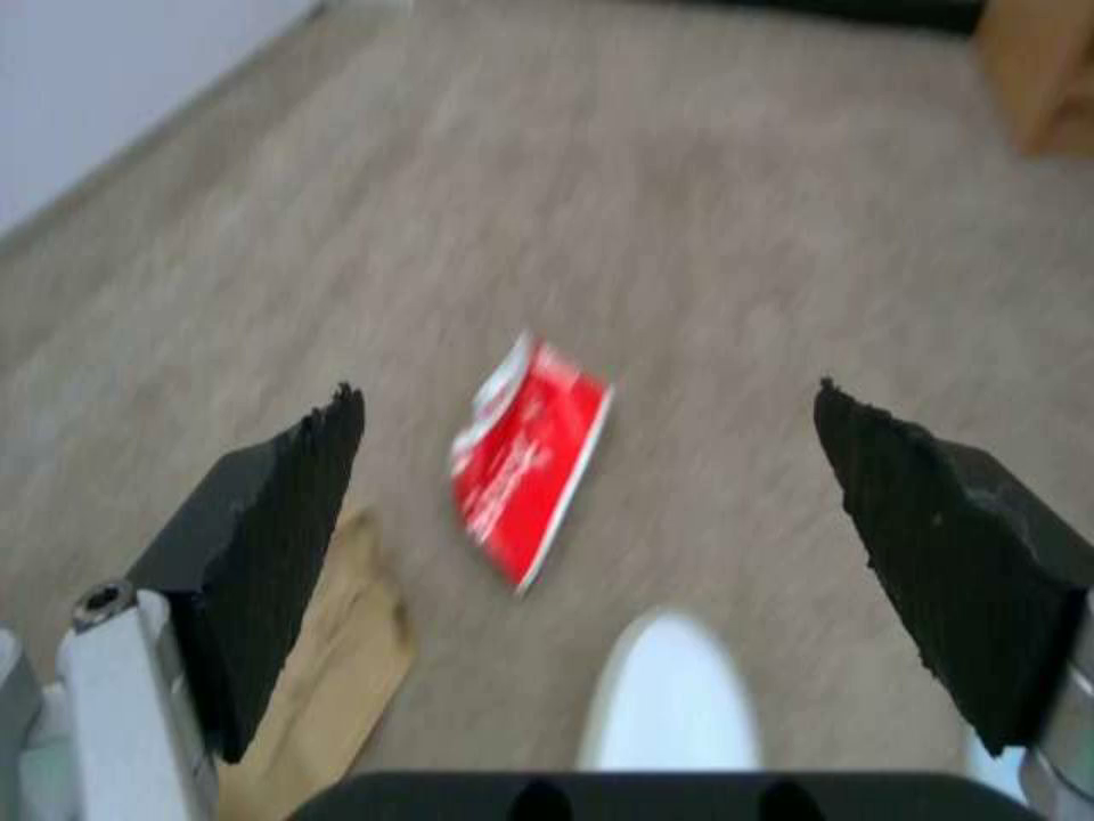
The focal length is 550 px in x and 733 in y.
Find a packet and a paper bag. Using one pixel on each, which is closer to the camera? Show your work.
Packet: pixel (529, 463), depth ≈ 42.0 cm
Paper bag: pixel (324, 672), depth ≈ 32.6 cm
Depths: 32.6 < 42.0
Closer to the camera: paper bag
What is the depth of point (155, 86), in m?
0.74
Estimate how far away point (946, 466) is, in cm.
8.7
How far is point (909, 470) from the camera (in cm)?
9.4
